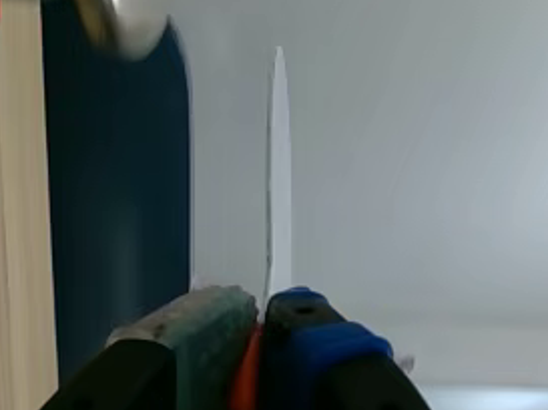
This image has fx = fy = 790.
Looking at this photo, is pixel (346, 21) or pixel (223, 93) farther from where the picture was taken?
a) pixel (346, 21) b) pixel (223, 93)
-> b
Would you say pixel (322, 23) is behind pixel (488, 258), depth-wise, from the camera's view?
a) No b) Yes
-> a
What's the distance to pixel (412, 324) from the camera position?
a) 430 cm b) 1153 cm c) 704 cm d) 263 cm
-> d
i need the depth for pixel (89, 167)
a) 55 cm b) 107 cm c) 29 cm
-> a
What depth would a depth sensor at the camera report for pixel (396, 43)?
a) 137 cm b) 197 cm c) 284 cm
-> a
